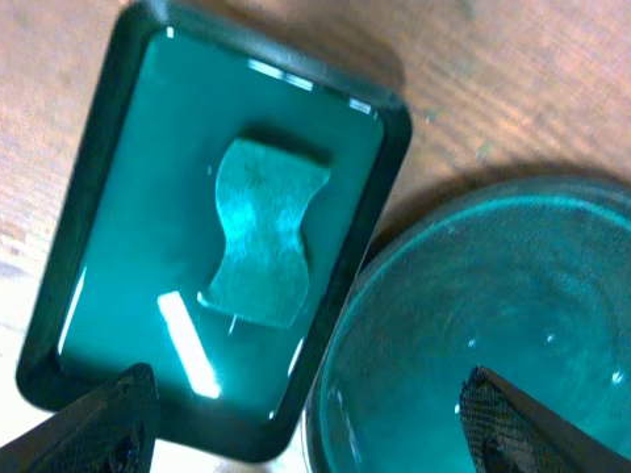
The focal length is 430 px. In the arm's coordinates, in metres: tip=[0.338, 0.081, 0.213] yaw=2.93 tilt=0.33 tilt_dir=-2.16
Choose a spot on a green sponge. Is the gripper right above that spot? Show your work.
Green sponge: at (271, 181)
Spot straight below the gripper: (272, 244)
Error right in the picture ≈ -0.001 m
Error up in the picture ≈ 0.042 m
Picture right, in the arm's axes = (cos(yaw), sin(yaw)) = (cos(2.93), sin(2.93)) = (-0.978, 0.210)
Picture up, in the arm's axes = (-sin(yaw), cos(yaw)) = (-0.210, -0.978)
Move = error right * picture right + error up * picture up = -0.001 * (-0.978, 0.210) + 0.042 * (-0.210, -0.978) = (-0.008, -0.041) m
Goal = tip + move = (0.338, 0.081) + (-0.008, -0.041) = (0.330, 0.040) m
Length of the move = sqrt((-0.008)^2 + (-0.041)^2) = 0.042 m
Lined up (within 0.02 m)? 0.042 >= 0.02, so no
